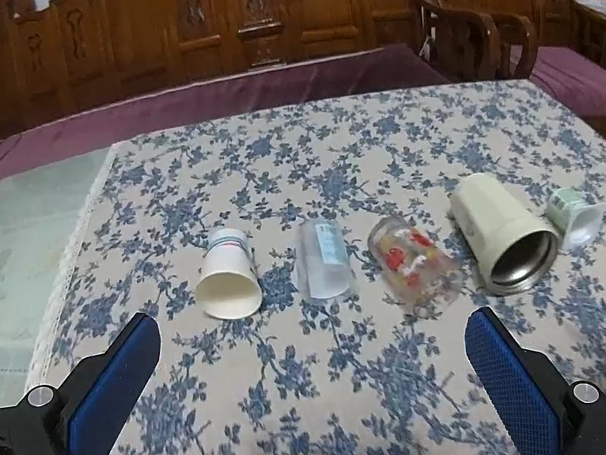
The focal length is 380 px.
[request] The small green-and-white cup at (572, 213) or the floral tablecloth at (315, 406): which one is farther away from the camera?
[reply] the small green-and-white cup
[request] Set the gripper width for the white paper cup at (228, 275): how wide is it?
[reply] around 60 millimeters
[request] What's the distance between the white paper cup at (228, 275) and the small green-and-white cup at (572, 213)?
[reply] around 404 millimeters
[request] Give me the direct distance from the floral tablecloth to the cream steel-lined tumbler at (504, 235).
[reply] around 244 millimeters
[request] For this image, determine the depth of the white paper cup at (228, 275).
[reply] around 367 millimeters
